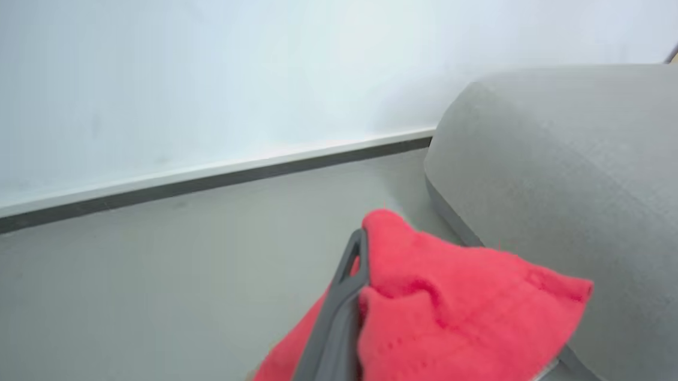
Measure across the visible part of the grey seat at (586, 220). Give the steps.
Actual size ≈ 52.4 cm
Edge pixels: (586, 67), (586, 374)
Apparent size = 374 − 67 = 307 px
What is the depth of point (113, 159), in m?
0.55
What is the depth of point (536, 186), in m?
0.43
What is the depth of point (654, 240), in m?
0.33
